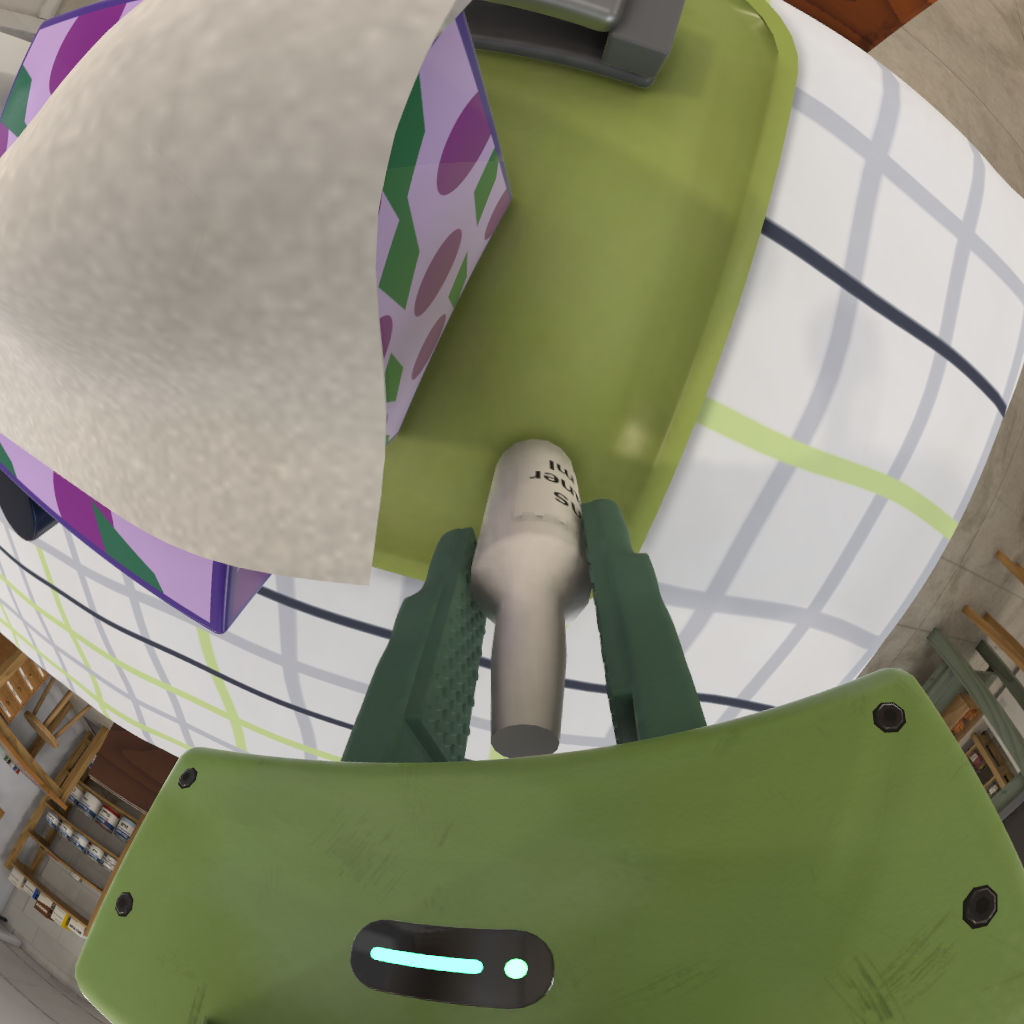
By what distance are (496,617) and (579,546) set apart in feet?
0.093

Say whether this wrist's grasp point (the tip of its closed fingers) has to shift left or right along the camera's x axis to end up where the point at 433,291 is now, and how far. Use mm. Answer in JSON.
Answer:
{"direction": "left", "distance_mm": 28}

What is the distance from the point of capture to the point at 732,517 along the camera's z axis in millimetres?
189

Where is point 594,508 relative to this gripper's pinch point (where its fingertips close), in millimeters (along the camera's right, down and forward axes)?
(15, -5, -26)

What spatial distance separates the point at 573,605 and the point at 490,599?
0.020 meters

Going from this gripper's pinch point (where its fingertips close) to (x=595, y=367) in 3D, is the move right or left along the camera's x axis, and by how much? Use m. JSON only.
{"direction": "right", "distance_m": 0.024}

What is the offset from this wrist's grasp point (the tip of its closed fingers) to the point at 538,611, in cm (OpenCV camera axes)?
(-0.2, 1.7, -5.4)

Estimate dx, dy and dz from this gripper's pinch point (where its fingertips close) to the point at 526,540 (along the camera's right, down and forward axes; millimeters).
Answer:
(-4, 2, -41)

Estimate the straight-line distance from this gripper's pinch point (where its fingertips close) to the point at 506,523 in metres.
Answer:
0.034

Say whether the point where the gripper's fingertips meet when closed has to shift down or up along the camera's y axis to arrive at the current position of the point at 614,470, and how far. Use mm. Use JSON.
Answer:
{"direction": "up", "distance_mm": 21}

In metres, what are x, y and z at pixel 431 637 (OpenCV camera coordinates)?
(-0.017, 0.026, 0.090)

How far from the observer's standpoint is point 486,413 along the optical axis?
171 mm

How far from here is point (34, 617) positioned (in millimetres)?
286

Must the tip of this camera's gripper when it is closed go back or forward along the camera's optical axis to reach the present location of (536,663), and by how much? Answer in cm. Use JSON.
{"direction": "back", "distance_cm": 6.6}

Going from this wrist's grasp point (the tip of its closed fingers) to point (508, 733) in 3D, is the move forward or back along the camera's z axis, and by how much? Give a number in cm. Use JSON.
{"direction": "back", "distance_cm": 7.6}

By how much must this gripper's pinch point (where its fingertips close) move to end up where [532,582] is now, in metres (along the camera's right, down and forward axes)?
(-0.003, 0.012, -0.045)

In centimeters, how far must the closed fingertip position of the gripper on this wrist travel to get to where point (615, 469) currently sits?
5.0

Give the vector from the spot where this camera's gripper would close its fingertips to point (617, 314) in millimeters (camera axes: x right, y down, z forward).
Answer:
(31, -77, 5)

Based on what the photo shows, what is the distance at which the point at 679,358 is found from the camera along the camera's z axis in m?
0.151

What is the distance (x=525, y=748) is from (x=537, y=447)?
0.114 meters
